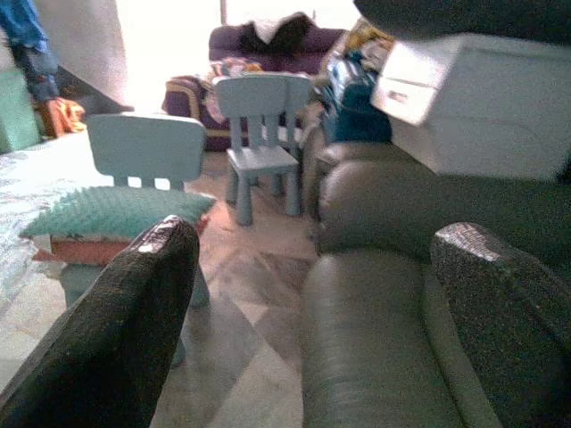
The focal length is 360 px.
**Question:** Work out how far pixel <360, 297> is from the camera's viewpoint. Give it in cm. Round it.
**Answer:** about 71 cm

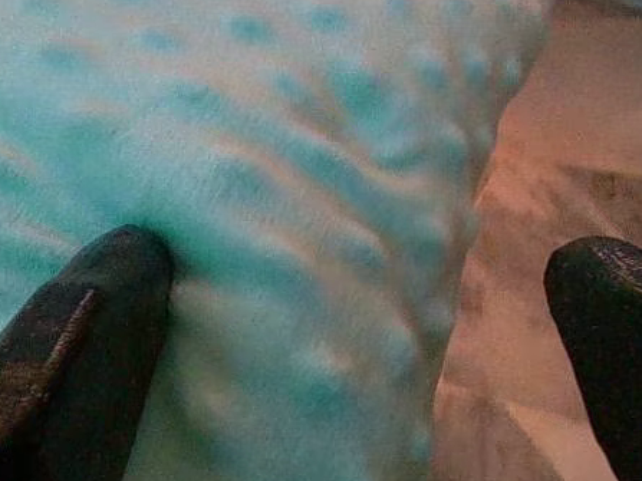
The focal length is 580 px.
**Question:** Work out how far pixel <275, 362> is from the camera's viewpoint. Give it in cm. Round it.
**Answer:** about 10 cm

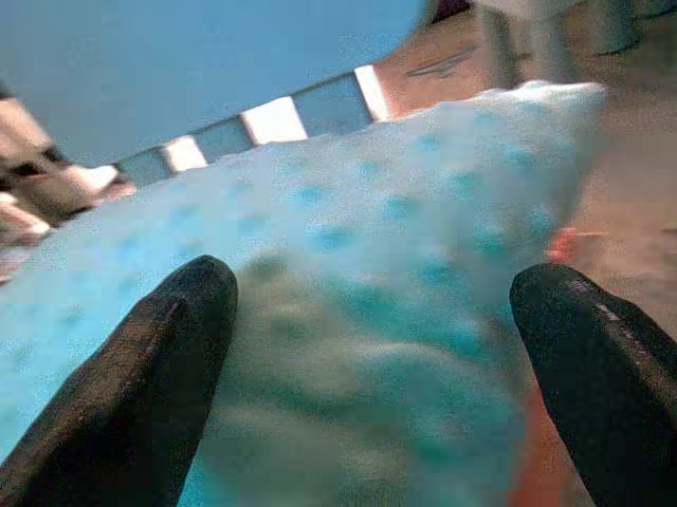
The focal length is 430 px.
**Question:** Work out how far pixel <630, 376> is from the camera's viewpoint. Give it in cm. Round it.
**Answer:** about 7 cm

